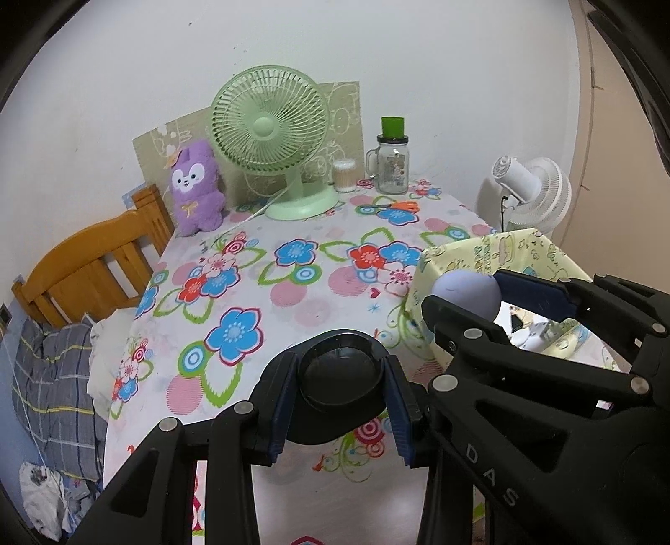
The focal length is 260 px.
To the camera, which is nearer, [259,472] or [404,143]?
[259,472]

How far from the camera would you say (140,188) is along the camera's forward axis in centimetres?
49.2

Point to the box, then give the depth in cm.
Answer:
[481, 255], 25.9 cm

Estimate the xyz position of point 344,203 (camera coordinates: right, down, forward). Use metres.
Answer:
(0.015, -0.199, 0.550)

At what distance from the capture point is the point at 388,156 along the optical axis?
51.1 cm

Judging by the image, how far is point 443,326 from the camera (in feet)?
0.338

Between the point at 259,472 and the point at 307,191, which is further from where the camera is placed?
the point at 307,191

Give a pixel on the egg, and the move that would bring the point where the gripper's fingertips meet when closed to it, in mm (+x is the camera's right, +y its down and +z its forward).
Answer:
[465, 291], offset (68, -36, -5)

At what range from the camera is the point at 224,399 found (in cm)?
24.8

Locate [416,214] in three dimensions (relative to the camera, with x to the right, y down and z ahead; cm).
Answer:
(16.1, -16.0, 49.2)

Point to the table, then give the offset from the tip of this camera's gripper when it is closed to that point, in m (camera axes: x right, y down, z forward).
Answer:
(293, 293), offset (-0.062, -0.034, 0.227)

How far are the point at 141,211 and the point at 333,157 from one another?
52.8cm

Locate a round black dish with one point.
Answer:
(337, 369)

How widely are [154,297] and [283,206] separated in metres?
0.324

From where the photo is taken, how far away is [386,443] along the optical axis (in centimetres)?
20.4

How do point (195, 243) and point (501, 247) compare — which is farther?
point (195, 243)

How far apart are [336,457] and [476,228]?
457mm

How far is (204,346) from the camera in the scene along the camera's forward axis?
0.302 meters

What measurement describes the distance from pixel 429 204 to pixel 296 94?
0.359m

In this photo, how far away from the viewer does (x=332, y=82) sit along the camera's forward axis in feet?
1.546

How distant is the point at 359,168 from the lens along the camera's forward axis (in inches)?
25.39
